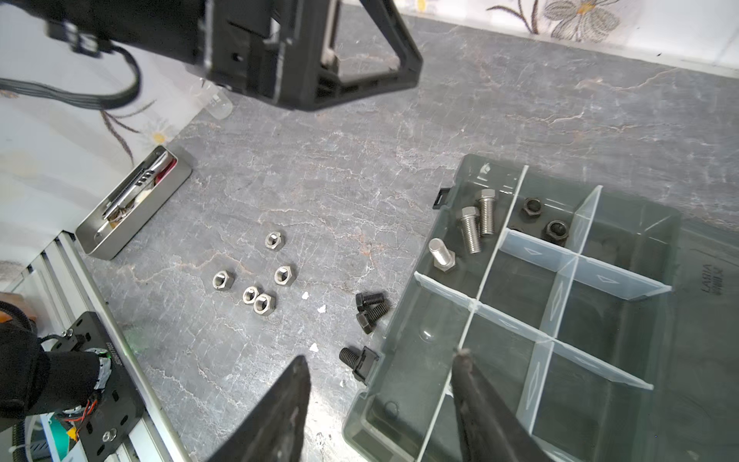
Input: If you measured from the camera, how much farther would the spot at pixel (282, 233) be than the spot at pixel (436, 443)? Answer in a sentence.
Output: Relative to the spot at pixel (436, 443), the spot at pixel (282, 233) is further back by 5.6 inches.
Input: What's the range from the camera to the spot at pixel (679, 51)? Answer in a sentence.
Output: The spot at pixel (679, 51) is at a depth of 13.6 inches.
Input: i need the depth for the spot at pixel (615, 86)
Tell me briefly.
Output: The depth of the spot at pixel (615, 86) is 13.5 inches.
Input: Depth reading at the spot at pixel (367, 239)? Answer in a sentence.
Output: The spot at pixel (367, 239) is at a depth of 13.7 inches.
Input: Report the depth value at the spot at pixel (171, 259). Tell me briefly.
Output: The spot at pixel (171, 259) sits 16.8 inches from the camera.
